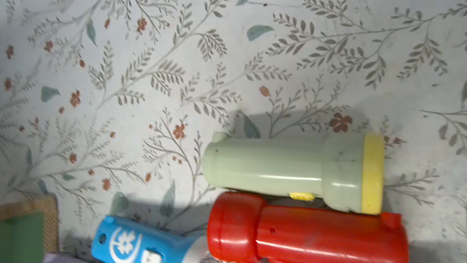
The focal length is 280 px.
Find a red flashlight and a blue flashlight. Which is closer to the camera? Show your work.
Red flashlight: at (345, 244), depth ≈ 16.2 cm
Blue flashlight: at (168, 260), depth ≈ 19.5 cm
Depths: 16.2 < 19.5
Closer: red flashlight
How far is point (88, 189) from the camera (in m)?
0.283
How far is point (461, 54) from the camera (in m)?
0.175
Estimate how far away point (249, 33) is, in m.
0.230
